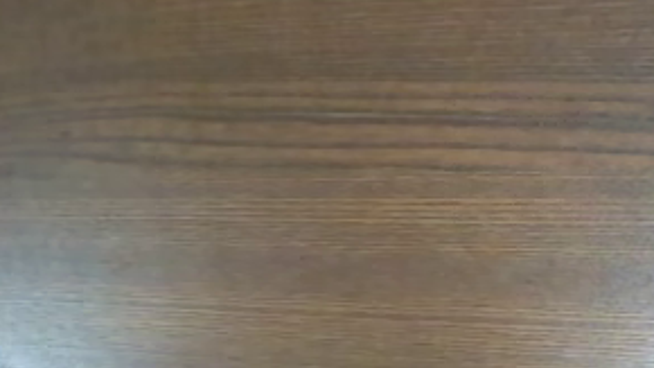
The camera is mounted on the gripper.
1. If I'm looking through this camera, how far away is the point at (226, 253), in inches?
13.3 in
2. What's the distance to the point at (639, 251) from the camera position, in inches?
11.9 in
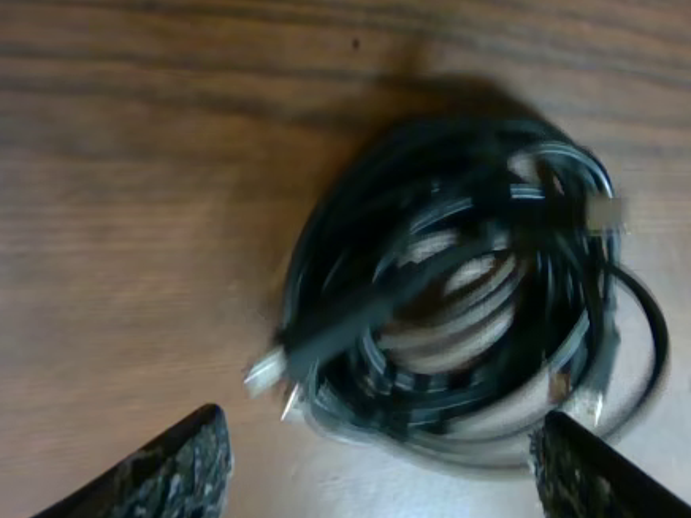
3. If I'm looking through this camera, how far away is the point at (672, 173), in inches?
6.3 in
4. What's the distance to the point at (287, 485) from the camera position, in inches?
6.9 in
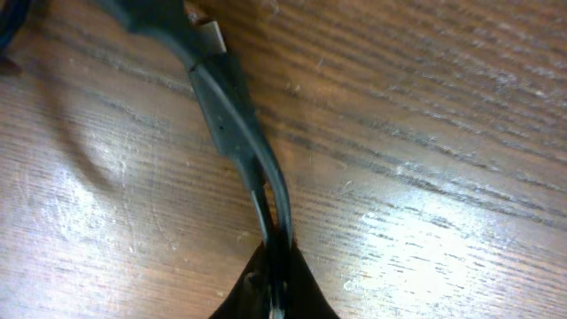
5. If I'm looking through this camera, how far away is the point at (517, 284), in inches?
4.0 in
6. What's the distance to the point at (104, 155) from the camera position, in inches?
3.2 in
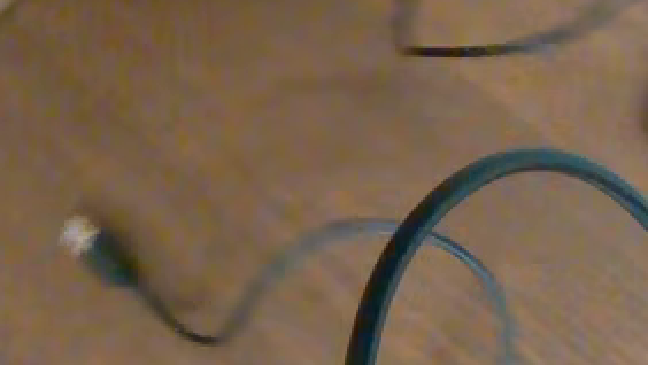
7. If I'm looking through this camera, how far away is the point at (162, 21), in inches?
13.6 in
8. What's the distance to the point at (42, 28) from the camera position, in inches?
13.7 in
